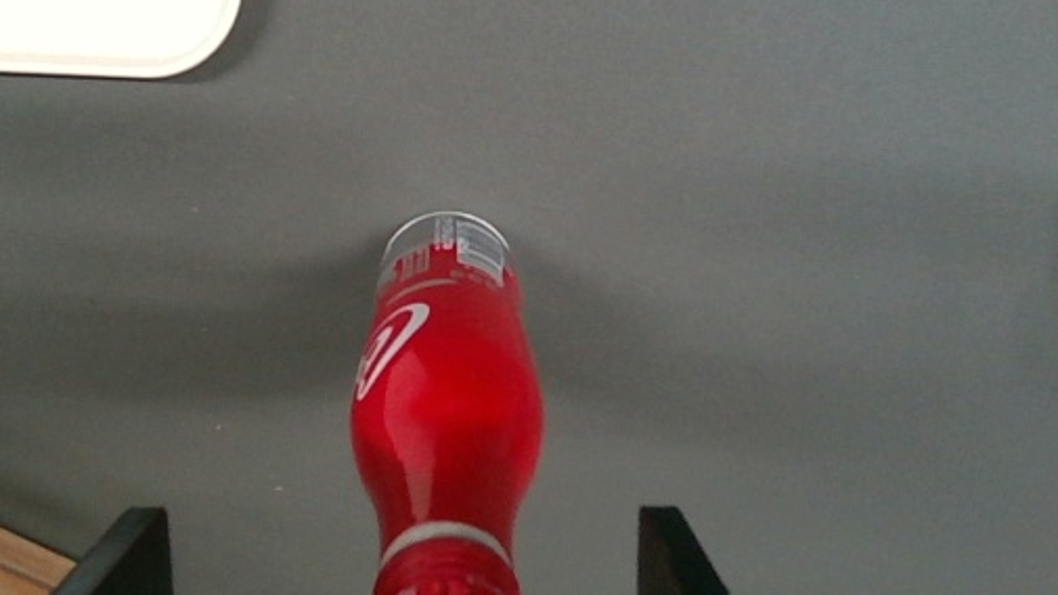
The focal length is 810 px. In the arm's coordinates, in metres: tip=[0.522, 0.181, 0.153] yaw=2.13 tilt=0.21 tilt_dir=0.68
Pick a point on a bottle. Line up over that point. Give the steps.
Bottle: at (447, 403)
Going straight down, the gripper lands at: (399, 437)
Gap right in the image ≈ 0.010 m
Gap up in the image ≈ 0.003 m
Image right, in the arm's axes = (cos(yaw), sin(yaw)) = (cos(2.13), sin(2.13)) = (-0.531, 0.848)
Image up, in the arm's axes = (-sin(yaw), cos(yaw)) = (-0.848, -0.531)
Move = gap right · image right + gap up · image up = 0.010 · (-0.531, 0.848) + 0.003 · (-0.848, -0.531) = (-0.008, 0.007) m
New position = tip + move = (0.522, 0.181) + (-0.008, 0.007) = (0.514, 0.188) m
Distance to move = √((-0.008)² + 0.007²) = 0.011 m
Lined up before moving (within 0.02 m)? 0.011 < 0.02, so yes
